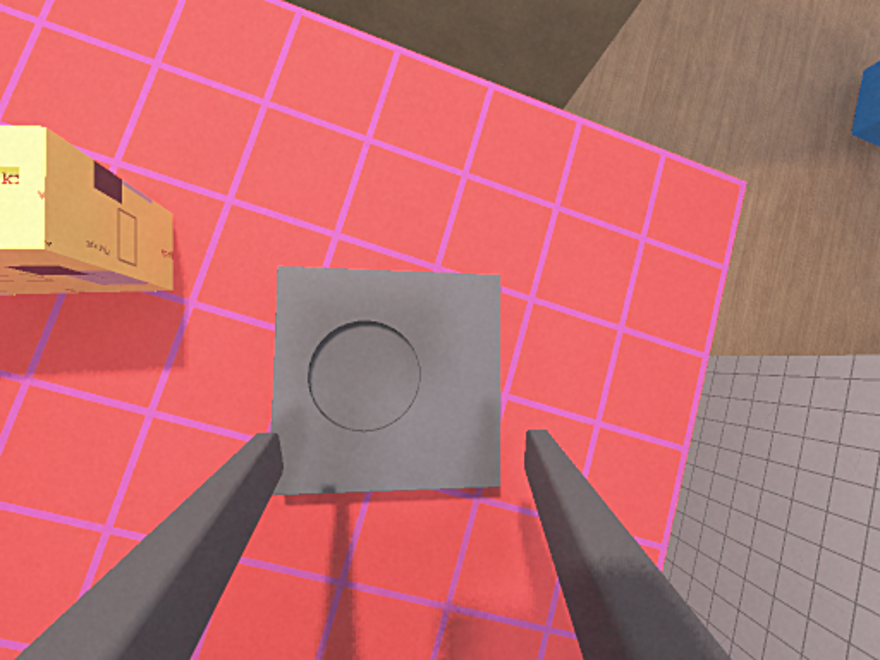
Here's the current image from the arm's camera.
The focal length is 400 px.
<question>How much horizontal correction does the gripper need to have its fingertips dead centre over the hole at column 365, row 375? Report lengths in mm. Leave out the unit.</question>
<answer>22</answer>
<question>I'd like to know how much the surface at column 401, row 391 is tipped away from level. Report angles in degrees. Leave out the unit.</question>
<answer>0</answer>
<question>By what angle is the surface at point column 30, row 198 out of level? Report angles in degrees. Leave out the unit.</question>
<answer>0</answer>
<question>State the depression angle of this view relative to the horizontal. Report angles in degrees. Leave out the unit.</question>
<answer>81</answer>
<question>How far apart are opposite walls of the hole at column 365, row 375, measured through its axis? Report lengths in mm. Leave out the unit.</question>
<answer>45</answer>
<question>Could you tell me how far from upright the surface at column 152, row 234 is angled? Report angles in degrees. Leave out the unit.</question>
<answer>0</answer>
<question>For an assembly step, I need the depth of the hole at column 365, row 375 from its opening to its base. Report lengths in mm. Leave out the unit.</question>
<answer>4</answer>
